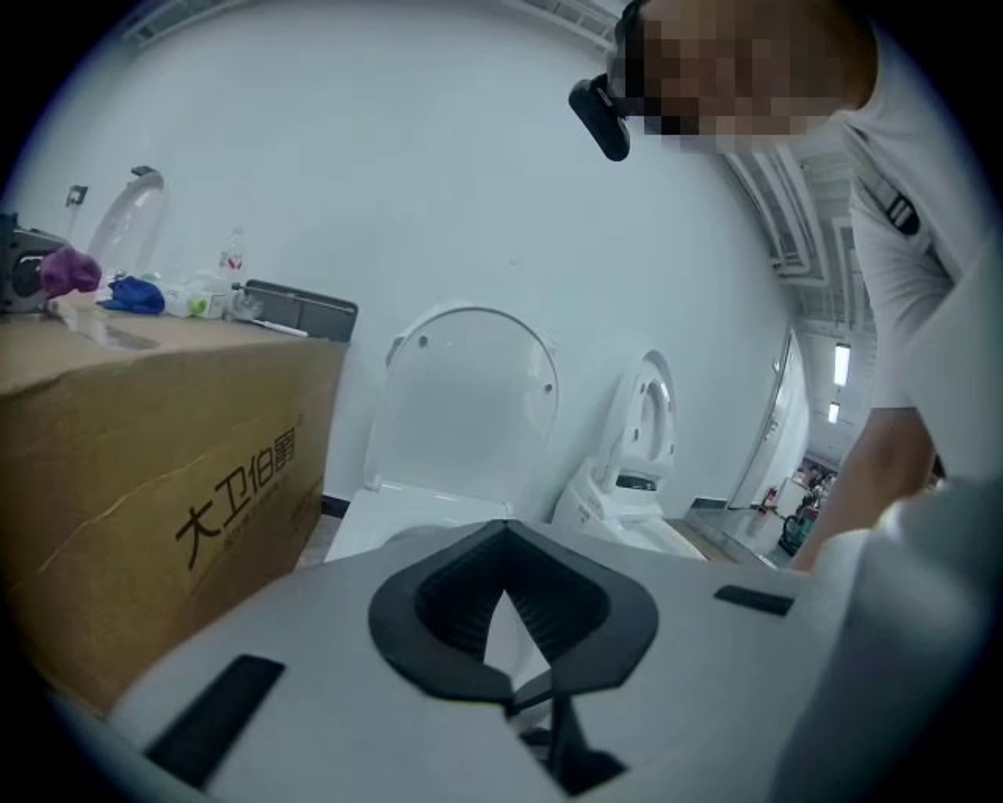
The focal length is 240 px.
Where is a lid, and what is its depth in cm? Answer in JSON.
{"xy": [467, 400], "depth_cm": 45.5}
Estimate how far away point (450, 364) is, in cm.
43.4
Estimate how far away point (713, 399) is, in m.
1.153
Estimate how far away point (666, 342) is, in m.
0.937
